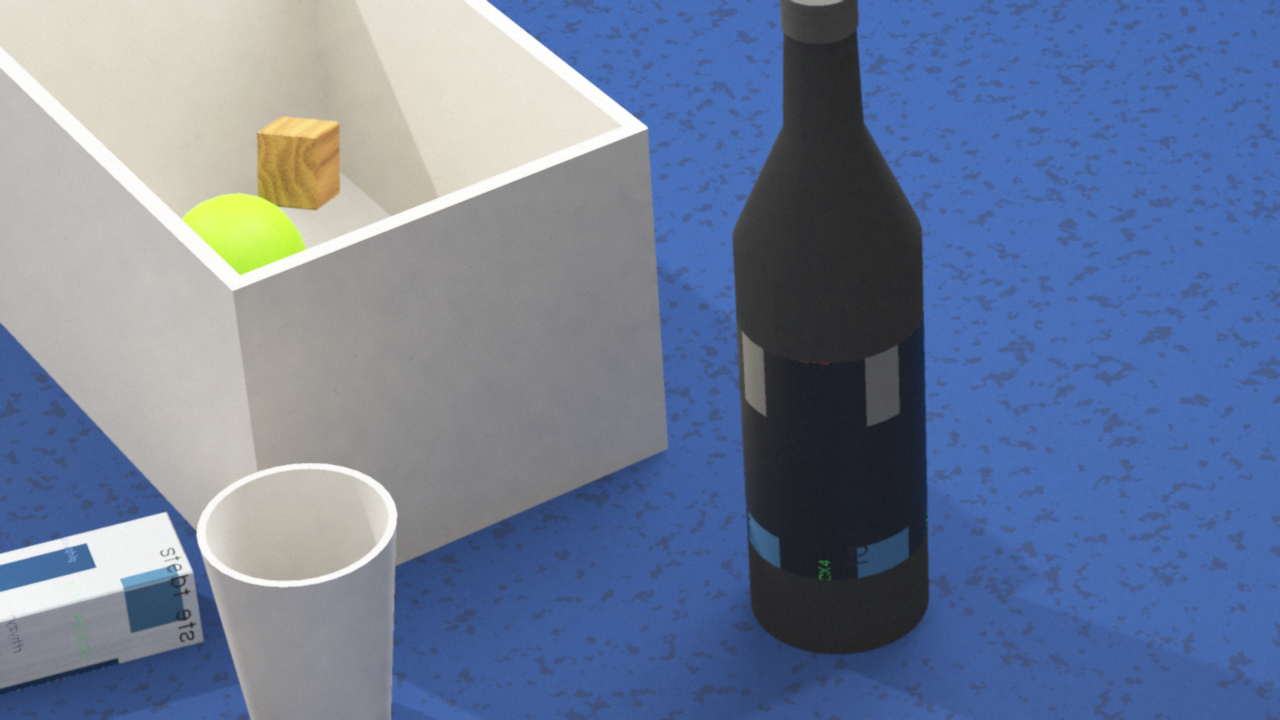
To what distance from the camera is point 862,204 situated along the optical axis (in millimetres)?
1614

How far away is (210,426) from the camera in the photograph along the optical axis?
1.75 m

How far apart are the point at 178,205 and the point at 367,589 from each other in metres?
0.43

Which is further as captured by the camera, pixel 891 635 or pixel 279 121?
pixel 279 121

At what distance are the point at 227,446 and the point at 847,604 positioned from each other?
270 millimetres

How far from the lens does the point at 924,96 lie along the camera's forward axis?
6.821ft

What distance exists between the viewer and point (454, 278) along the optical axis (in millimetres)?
1731

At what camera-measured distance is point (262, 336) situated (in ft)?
5.54

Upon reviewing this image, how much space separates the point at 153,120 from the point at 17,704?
35.9 cm

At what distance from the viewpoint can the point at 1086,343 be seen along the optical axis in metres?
1.90

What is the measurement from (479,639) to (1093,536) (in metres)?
0.27

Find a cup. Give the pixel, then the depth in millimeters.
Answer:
(310, 622), 1625 millimeters

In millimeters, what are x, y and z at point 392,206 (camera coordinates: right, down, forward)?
(-120, -75, 2005)

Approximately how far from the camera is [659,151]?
6.728 feet

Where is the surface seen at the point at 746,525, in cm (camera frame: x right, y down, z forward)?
(4.7, 7.2, 180.0)

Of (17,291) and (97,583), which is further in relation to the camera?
(17,291)

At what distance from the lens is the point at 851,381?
1644mm

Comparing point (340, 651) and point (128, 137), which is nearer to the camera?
point (340, 651)

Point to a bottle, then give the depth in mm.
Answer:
[831,362], 1638 mm
